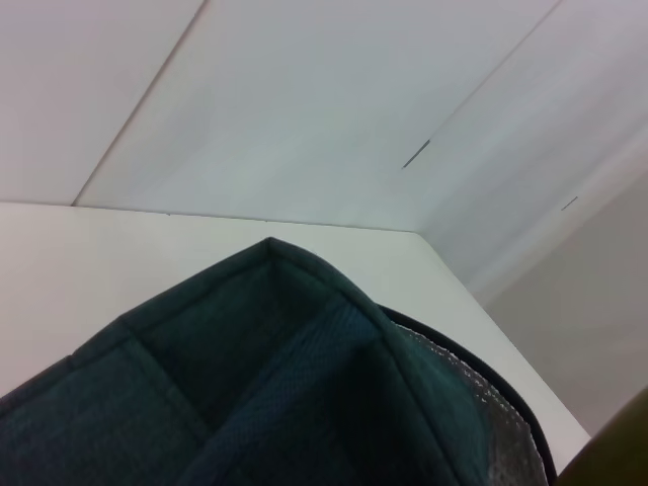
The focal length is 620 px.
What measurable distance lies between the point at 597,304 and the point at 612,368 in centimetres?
15.6

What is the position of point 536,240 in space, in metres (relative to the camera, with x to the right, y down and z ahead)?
(0.488, -0.011, 1.387)

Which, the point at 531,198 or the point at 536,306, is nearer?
the point at 531,198

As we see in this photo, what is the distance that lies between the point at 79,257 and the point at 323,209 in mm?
324

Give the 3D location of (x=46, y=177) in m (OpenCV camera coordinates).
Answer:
(-0.184, -0.046, 0.421)

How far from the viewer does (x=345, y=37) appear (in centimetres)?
47.2

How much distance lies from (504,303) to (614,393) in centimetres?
32.6

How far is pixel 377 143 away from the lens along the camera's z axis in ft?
2.100

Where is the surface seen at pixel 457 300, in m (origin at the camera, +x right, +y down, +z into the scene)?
(0.194, 0.077, 0.862)

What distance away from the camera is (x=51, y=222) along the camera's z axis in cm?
43.4

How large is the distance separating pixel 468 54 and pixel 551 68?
0.605 ft

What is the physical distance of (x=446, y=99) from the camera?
2.113 ft

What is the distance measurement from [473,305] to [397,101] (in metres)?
0.397

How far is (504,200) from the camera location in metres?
1.044

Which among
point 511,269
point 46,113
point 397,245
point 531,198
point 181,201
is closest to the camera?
point 46,113

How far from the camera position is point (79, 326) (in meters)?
0.386

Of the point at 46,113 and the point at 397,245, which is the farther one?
the point at 397,245

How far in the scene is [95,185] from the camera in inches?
17.95

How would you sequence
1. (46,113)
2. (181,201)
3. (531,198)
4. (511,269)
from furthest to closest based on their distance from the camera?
(511,269) > (531,198) > (181,201) > (46,113)

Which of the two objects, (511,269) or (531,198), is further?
(511,269)

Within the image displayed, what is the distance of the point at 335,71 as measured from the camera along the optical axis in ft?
1.640

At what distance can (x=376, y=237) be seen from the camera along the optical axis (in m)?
0.822

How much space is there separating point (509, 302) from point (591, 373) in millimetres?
253
